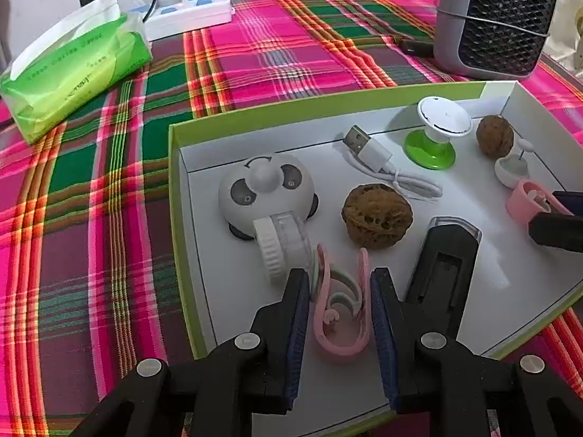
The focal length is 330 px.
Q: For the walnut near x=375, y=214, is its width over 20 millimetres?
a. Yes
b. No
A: a. Yes
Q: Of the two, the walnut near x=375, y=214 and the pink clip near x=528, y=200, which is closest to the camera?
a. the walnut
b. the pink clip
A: a. the walnut
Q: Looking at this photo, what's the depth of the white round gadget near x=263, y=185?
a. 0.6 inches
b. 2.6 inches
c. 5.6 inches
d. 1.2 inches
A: c. 5.6 inches
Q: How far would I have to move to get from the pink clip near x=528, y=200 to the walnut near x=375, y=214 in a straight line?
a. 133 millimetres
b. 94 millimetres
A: b. 94 millimetres
